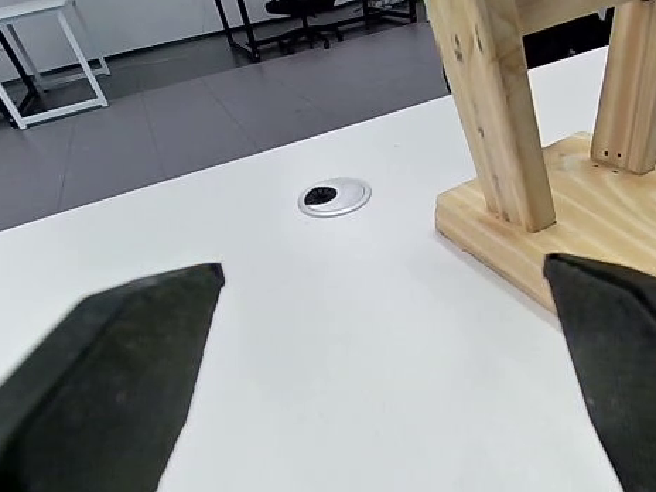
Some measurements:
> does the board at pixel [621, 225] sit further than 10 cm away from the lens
Yes
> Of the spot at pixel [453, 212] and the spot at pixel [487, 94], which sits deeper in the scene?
The spot at pixel [453, 212], by depth.
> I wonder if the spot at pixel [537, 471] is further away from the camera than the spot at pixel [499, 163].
No
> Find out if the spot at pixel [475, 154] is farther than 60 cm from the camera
No
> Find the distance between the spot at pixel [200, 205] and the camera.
That's 40.3 cm.
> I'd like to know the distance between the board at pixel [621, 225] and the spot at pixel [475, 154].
Somewhere around 9.6 cm.
